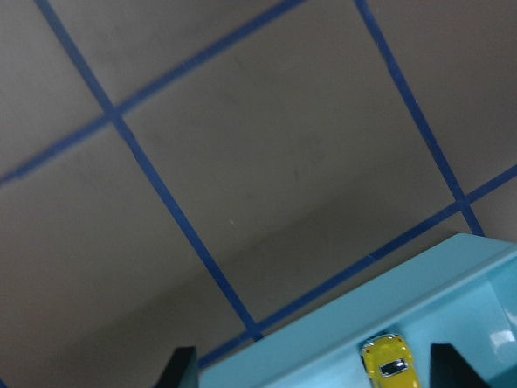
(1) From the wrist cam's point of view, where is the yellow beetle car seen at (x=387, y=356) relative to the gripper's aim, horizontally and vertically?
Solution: right 86 mm, down 102 mm
